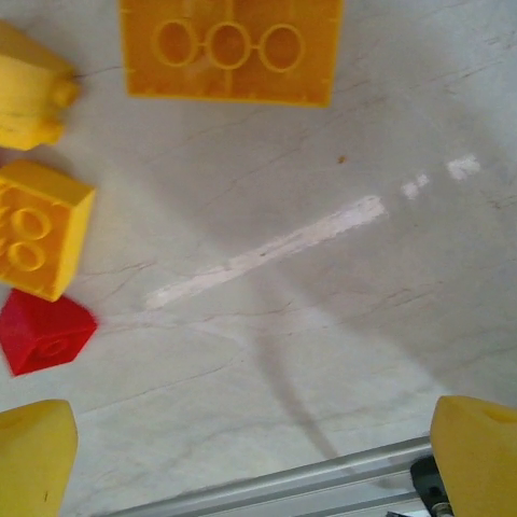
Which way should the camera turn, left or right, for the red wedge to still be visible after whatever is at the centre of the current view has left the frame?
left
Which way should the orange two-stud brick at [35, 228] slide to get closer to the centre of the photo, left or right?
right
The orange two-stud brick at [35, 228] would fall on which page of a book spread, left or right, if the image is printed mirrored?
right
